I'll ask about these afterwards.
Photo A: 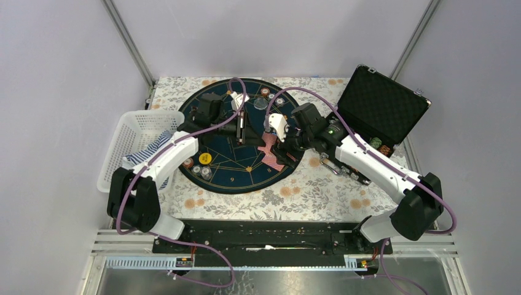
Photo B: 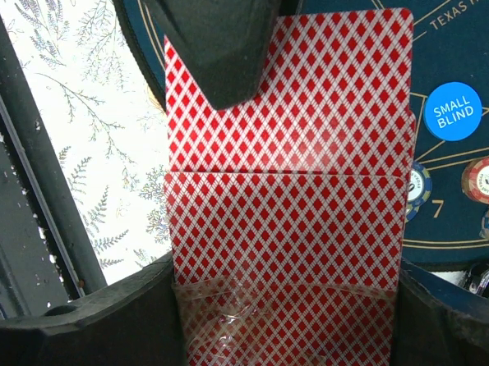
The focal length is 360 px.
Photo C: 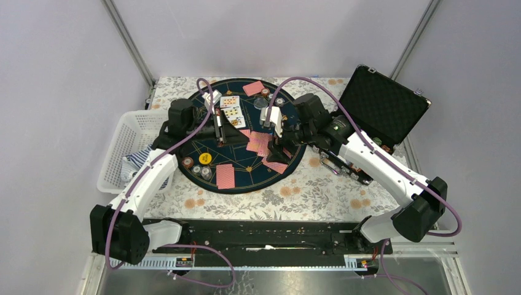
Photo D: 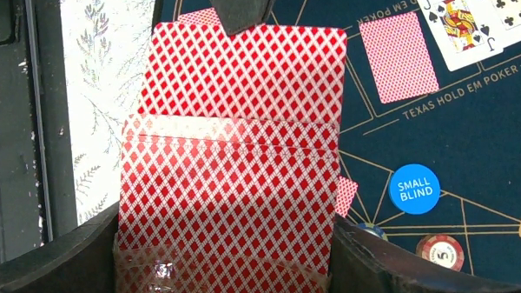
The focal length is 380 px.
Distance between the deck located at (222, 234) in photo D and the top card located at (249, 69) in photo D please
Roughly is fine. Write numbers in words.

five centimetres

